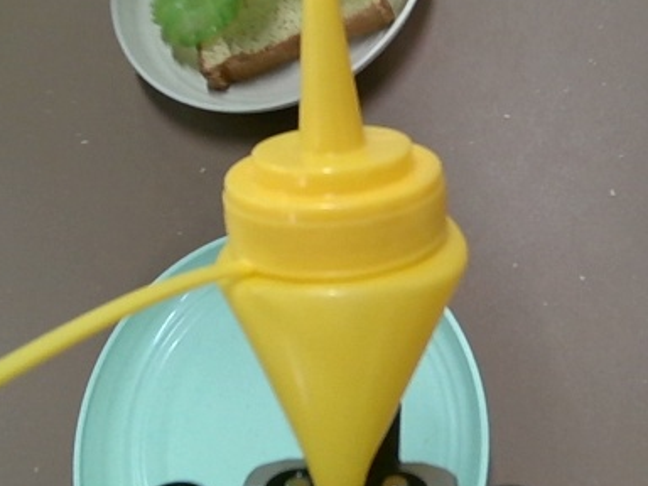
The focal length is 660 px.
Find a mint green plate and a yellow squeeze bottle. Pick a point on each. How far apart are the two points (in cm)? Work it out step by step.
Mint green plate: at (181, 407), depth: about 32.8 cm
Yellow squeeze bottle: at (343, 235), depth: about 10.5 cm
Offset in the image plane: about 14.4 cm
Depth offset = 32.8 - 10.5 = 22.3 cm
Total distance = sqrt(offset in the image plane^2 + depth offset^2) = sqrt(14.4^2 + 22.3^2) = 26.5 cm
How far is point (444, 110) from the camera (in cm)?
36.0
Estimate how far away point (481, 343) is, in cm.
31.7
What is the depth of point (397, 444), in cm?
14.0
